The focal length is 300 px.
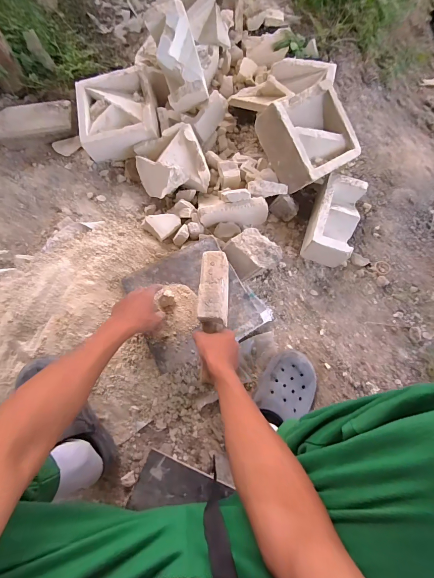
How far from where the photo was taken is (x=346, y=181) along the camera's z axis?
724 millimetres

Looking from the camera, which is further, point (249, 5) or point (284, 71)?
point (249, 5)

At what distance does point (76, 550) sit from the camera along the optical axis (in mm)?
310

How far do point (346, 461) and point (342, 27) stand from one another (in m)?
1.24

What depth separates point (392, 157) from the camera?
839 millimetres

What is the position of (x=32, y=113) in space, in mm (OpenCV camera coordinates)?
(-519, -492, 833)

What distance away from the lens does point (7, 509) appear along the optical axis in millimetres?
255

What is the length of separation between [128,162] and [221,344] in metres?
0.61

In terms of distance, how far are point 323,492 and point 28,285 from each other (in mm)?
687

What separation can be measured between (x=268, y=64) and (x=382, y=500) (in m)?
1.09

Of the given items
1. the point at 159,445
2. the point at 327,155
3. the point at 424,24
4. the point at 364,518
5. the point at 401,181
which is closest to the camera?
the point at 364,518

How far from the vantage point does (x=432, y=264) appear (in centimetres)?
74.4

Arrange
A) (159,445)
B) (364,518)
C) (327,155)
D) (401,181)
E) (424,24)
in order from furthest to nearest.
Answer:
(424,24) → (401,181) → (327,155) → (159,445) → (364,518)

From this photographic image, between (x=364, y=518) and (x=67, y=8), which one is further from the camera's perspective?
(x=67, y=8)

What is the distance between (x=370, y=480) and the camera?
0.29m

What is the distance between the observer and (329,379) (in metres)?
0.68

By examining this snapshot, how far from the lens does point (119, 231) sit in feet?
2.47

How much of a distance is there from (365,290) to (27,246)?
2.894ft

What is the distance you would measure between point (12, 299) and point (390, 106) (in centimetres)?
118.4

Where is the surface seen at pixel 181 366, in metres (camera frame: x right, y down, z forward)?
(-0.080, 0.173, 0.664)

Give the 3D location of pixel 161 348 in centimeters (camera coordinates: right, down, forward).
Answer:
(-11.9, 12.8, 64.1)

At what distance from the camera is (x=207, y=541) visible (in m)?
0.35

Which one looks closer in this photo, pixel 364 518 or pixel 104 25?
pixel 364 518
